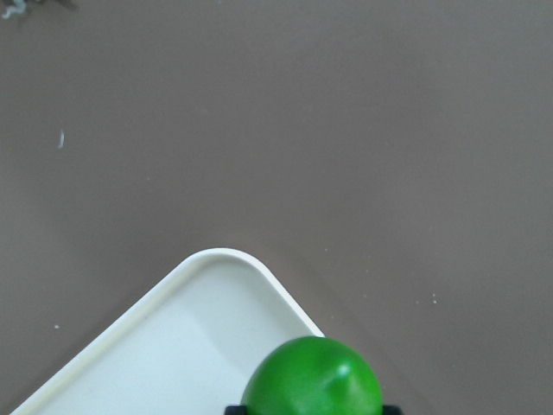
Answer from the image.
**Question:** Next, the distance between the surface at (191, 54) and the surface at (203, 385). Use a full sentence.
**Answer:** The surface at (191, 54) and the surface at (203, 385) sit about 19.4 centimetres from each other.

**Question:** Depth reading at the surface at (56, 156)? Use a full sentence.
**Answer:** The camera is separated from the surface at (56, 156) by 24.7 centimetres.

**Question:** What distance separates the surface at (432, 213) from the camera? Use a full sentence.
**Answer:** Measured from the camera, the surface at (432, 213) is 20.6 centimetres away.

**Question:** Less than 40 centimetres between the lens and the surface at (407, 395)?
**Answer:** yes

